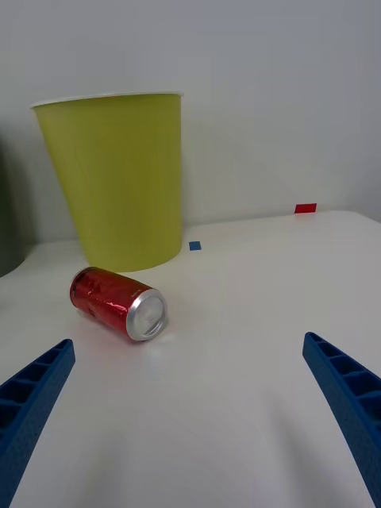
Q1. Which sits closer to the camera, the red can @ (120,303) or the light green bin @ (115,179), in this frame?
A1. The red can.

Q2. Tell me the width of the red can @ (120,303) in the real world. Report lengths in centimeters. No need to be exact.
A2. Approximately 5 cm.

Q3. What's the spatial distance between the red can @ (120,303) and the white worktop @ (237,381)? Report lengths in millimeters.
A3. Approximately 126 mm.

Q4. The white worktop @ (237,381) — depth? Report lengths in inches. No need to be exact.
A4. Approximately 10 in.

